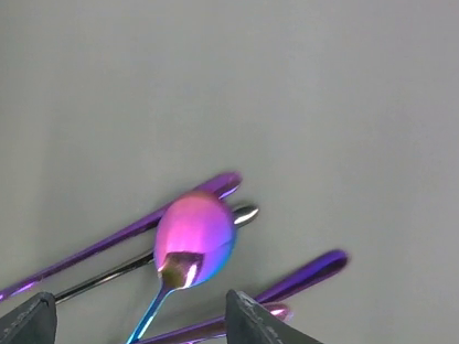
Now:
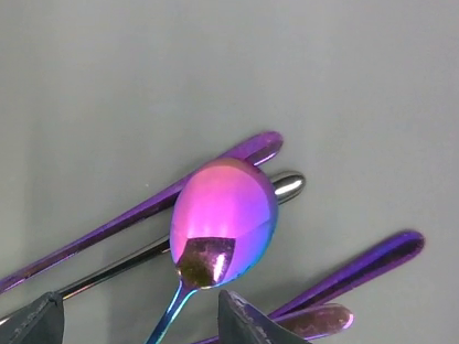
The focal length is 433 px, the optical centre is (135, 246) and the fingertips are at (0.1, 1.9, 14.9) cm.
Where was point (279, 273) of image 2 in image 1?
[236, 281]
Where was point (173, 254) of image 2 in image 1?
[156, 263]
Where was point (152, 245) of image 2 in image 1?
[141, 256]
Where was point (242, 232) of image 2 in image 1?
[209, 248]
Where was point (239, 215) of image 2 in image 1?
[207, 236]
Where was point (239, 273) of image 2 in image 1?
[206, 279]
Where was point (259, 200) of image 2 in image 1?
[222, 225]
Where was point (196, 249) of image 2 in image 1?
[174, 261]
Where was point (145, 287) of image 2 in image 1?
[135, 289]
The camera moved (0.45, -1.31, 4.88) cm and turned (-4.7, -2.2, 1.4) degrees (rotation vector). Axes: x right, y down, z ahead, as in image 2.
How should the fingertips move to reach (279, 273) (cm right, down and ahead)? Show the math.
Same point in image 1: (236, 281)
Lens distortion: small
Corrected for the turn = (236, 281) rotated by (4.7, 2.2, -1.4) degrees = (254, 243)
Shift in y = 243 − 273 = -30 px
Pixels from centre = 243 − 246 = -3 px
Depth = (focal length × move down − pixels from centre × move ahead) ÷ shift = (433 × (-1.31) − (-3) × 4.88) ÷ (-30) = (-567.23 − (-14.64)) ÷ (-30) = -552.59 ÷ (-30) = 18.4 cm
Right of the camera = (x − centre x) × depth ÷ focal length = (279 − 135) × 18.4 ÷ 433 = 6.1 cm
Down from the camera = (y − centre y) × depth ÷ focal length = (273 − 246) × 18.4 ÷ 433 = 1.1 cm
From the fingertips = (right, down, depth) − fingertips = (6.1, 1.1, 18.4) − (0.1, 1.9, 14.9) = (6.0, -0.8, 3.5) cm
Would the fingertips close on that exact spot? no
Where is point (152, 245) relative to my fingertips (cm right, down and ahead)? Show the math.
Same point in image 1: (141, 256)
Lens distortion: small
Corrected for the turn = (141, 256) rotated by (4.7, 2.2, -1.4) degrees = (157, 220)
Shift in y = 220 − 245 = -25 px
Pixels from centre = 220 − 246 = -26 px
Depth = (focal length × move down − pixels from centre × move ahead) ÷ shift = (433 × (-1.31) − (-26) × 4.88) ÷ (-25) = (-567.23 − (-126.88)) ÷ (-25) = -440.35 ÷ (-25) = 17.6 cm
Right of the camera = (x − centre x) × depth ÷ focal length = (152 − 135) × 17.6 ÷ 433 = 0.7 cm
Down from the camera = (y − centre y) × depth ÷ focal length = (245 − 246) × 17.6 ÷ 433 = 0.0 cm
From the fingertips = (right, down, depth) − fingertips = (0.7, 0.0, 17.6) − (0.1, 1.9, 14.9) = (0.6, -1.9, 2.7) cm
Would the fingertips close on that exact spot? no
